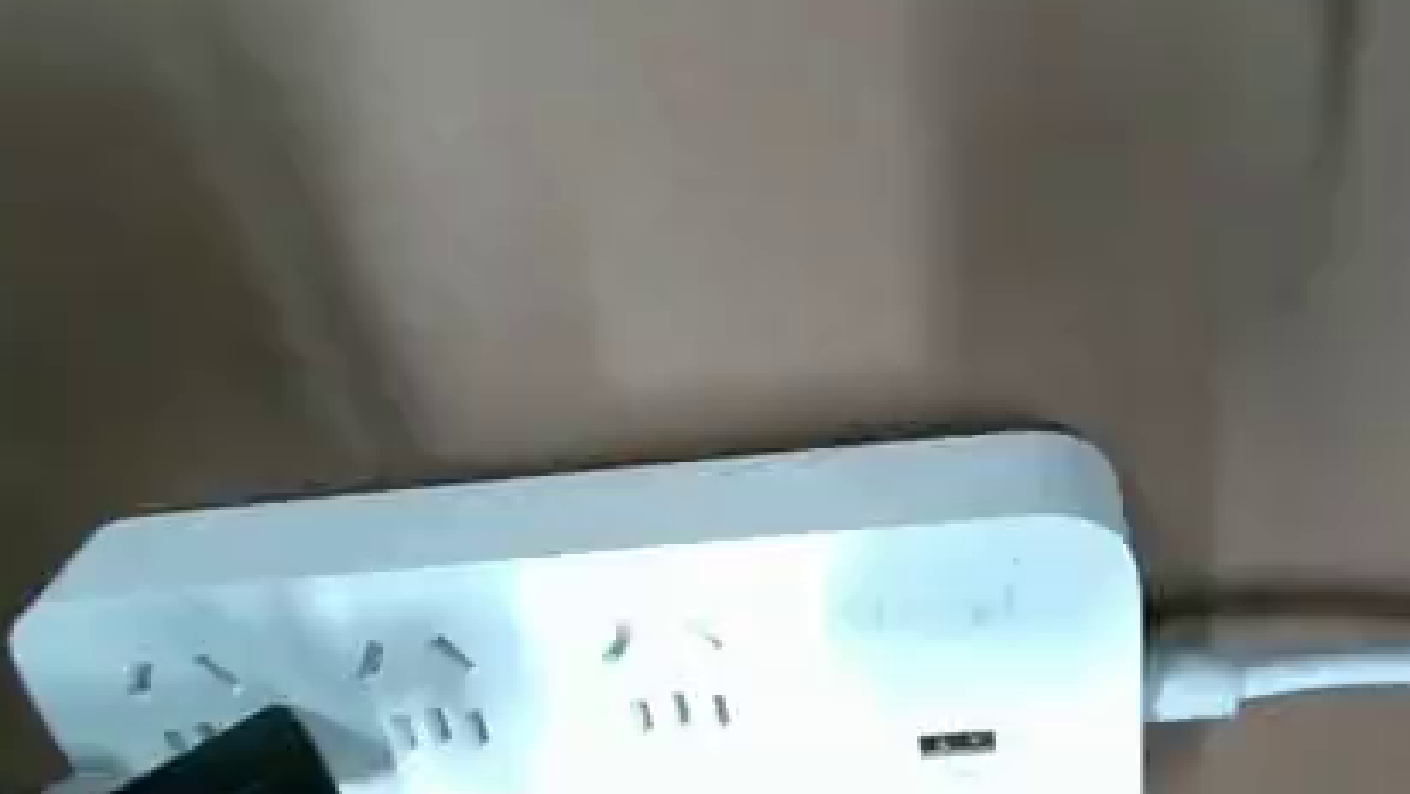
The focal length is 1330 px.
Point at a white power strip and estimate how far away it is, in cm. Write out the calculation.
Pixel: (833, 669)
Opposite edges: (74, 766), (1141, 669)
Size in pixels = √((1141 - 74)² + (766 - 669)²) = 1071 px
Physical size ≈ 18.0 cm
Distance = focal length · physical size / size in pixels = 1330 · 18.0 / 1071 = 22.4 cm
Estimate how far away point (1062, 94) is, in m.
0.184
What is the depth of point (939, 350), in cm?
20.7
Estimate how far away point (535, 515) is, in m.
0.210
